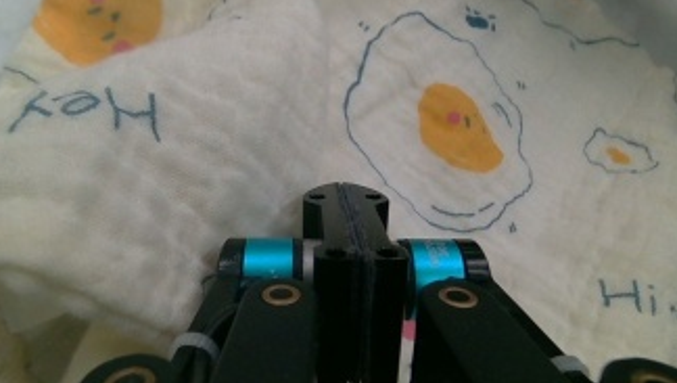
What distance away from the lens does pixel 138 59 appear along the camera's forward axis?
9.5cm

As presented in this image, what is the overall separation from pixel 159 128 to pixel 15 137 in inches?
1.02

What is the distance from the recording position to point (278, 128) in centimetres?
11.1

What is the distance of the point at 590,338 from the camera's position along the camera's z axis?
0.151 metres

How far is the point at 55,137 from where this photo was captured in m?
0.080

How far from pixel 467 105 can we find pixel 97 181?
0.139 metres

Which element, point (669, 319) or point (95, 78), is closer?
point (95, 78)

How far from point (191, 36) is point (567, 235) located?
5.64 inches

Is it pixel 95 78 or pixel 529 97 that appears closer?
pixel 95 78

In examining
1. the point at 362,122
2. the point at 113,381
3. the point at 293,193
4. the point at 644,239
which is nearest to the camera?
the point at 113,381

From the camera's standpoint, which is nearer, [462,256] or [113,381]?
[113,381]

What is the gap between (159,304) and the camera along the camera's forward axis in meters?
0.080

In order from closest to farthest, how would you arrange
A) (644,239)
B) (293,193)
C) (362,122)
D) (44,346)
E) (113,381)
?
(113,381)
(44,346)
(293,193)
(362,122)
(644,239)

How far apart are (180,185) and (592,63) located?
0.701ft

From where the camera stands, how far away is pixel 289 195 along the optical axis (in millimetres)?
111

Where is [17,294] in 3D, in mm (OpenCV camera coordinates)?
(-53, 17, 69)

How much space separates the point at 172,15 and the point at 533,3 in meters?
0.180

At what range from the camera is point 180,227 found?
0.288ft

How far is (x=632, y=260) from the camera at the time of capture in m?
0.177

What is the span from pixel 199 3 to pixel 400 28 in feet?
0.261

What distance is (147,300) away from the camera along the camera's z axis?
0.079 metres

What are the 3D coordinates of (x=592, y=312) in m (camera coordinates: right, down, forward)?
(0.084, 0.041, 0.159)

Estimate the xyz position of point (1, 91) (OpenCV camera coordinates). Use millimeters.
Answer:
(-85, -25, 107)
